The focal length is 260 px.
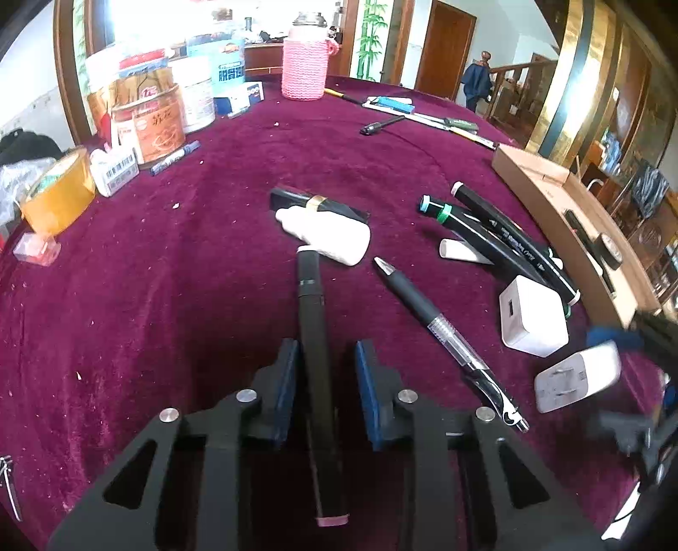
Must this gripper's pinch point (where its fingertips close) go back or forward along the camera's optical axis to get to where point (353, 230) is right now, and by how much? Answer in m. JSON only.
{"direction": "forward", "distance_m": 0.026}

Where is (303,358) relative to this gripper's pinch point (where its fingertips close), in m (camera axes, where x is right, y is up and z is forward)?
(-0.010, -0.001, -0.017)

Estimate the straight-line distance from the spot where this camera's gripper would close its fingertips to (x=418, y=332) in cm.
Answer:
5.3

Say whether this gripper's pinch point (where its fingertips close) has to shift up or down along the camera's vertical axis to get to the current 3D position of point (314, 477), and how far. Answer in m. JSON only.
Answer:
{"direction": "down", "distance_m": 0.044}

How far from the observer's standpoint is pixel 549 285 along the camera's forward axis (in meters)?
0.145

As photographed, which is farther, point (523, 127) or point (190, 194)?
point (523, 127)

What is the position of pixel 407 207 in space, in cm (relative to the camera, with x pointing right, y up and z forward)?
(6.8, 5.9, 20.7)

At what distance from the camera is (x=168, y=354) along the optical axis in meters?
0.115

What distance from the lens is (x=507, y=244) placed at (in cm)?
17.1

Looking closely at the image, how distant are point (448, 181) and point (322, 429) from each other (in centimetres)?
26.5

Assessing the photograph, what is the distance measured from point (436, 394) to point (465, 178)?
25.2cm

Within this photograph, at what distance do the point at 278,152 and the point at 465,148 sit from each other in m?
0.287

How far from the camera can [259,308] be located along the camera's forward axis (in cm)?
13.8

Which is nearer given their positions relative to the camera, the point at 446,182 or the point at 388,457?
the point at 388,457

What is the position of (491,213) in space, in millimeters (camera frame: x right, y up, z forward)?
(133, 52, 174)

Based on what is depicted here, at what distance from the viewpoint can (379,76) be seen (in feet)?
3.365

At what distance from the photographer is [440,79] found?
11.119ft

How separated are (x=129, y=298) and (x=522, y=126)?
3634mm

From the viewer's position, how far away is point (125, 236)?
0.163 metres

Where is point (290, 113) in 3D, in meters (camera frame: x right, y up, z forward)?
(-0.052, 0.242, 0.328)

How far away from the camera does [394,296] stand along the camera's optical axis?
5.98 inches

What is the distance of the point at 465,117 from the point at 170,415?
69.2 cm

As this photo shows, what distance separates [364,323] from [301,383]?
0.049 m

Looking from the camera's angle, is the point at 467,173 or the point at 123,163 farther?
the point at 467,173

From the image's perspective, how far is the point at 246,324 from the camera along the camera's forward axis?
13.2 centimetres

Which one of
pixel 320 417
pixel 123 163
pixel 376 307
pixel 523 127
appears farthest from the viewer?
pixel 523 127

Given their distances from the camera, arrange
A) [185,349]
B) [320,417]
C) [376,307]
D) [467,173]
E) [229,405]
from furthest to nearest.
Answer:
[467,173] > [376,307] > [185,349] > [320,417] > [229,405]
